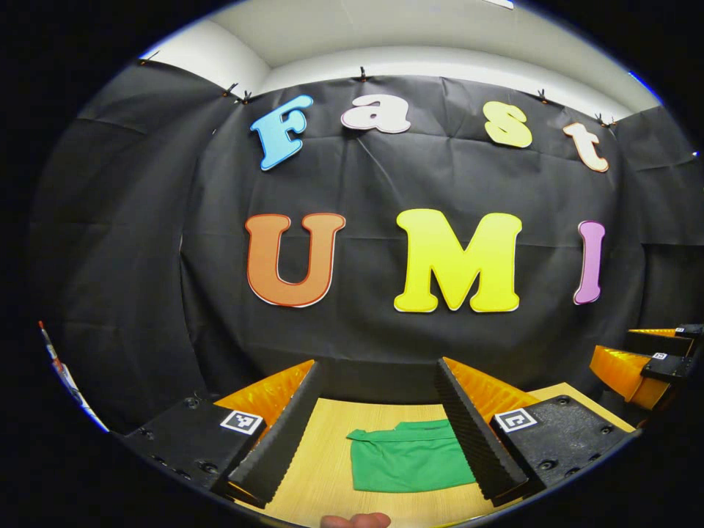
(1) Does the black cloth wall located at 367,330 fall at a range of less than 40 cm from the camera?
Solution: No.
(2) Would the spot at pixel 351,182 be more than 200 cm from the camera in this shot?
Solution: No.
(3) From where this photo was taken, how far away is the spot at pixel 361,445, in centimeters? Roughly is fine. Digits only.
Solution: 38
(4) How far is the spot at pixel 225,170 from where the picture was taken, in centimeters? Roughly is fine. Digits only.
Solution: 66
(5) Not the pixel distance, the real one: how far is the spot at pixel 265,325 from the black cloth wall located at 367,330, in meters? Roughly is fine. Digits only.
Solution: 0.30
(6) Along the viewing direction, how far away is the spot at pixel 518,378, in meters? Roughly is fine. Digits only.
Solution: 0.48
